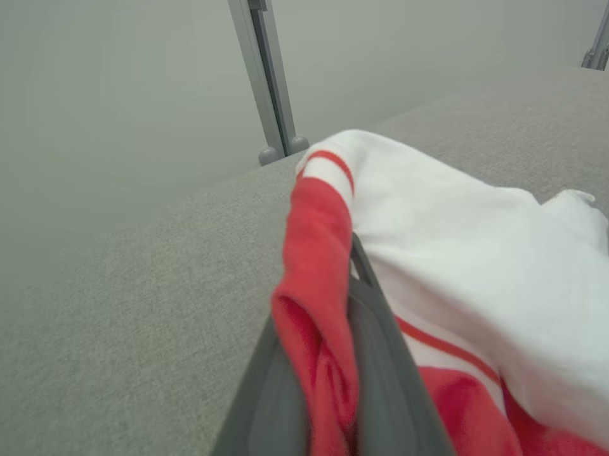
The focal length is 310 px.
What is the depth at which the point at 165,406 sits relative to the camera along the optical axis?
0.159 m

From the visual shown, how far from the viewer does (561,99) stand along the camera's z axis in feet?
1.075

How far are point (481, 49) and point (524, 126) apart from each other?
547mm

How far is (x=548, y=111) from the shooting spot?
0.308 metres

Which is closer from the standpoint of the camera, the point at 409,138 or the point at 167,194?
the point at 409,138

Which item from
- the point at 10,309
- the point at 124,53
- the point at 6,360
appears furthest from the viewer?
the point at 124,53

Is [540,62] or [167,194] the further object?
[540,62]

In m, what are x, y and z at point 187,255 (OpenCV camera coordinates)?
(-0.086, 0.020, 0.242)

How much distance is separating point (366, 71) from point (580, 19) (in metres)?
0.734

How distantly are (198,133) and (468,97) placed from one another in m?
0.425

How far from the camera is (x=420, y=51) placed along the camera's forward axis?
0.625 metres

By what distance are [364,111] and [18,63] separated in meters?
0.552

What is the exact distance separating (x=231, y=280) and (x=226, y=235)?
0.166ft

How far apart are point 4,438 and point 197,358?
10.2 centimetres

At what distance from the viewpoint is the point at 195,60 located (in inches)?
19.01

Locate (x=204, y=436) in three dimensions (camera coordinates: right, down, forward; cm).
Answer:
(-4.5, 9.4, 14.5)

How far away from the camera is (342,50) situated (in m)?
0.562

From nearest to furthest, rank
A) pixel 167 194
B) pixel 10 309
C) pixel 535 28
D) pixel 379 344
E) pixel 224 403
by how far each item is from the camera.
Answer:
pixel 379 344 < pixel 224 403 < pixel 10 309 < pixel 167 194 < pixel 535 28

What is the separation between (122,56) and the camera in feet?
1.460

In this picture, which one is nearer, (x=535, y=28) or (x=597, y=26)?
(x=535, y=28)

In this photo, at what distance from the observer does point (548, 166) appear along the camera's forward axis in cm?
23.5

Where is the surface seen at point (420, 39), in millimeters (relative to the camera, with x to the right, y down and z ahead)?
(239, -393, 610)

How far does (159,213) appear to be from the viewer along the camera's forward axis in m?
0.305
